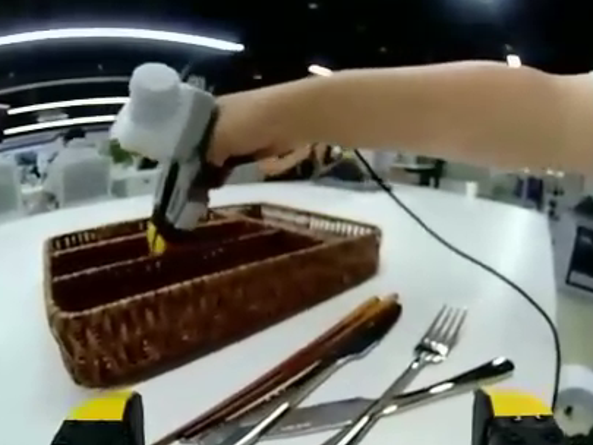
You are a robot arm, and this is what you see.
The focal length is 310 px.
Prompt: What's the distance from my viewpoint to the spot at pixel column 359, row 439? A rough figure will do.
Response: 12 centimetres.

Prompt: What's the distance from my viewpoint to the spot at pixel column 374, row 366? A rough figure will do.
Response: 18 centimetres.

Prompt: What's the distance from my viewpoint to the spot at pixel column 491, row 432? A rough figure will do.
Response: 7 centimetres.

